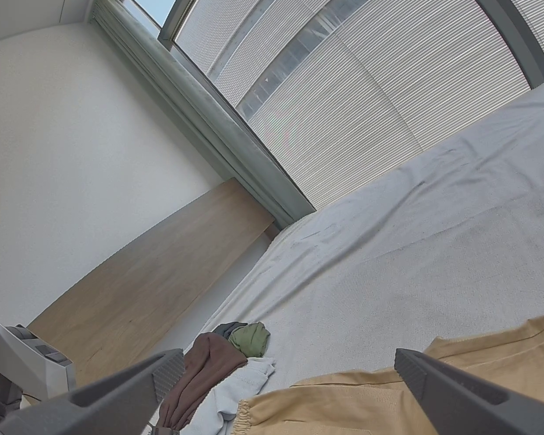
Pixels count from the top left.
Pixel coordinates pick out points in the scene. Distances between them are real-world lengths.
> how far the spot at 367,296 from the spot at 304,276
Around 11.1 inches
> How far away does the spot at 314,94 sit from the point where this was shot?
Around 44.1 inches
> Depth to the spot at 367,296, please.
Around 14.5 inches
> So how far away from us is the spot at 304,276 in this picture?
Around 25.1 inches
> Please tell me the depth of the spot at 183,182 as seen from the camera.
Around 51.0 inches
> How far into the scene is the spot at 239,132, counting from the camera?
Around 50.2 inches
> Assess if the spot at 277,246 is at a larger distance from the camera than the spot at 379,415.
Yes
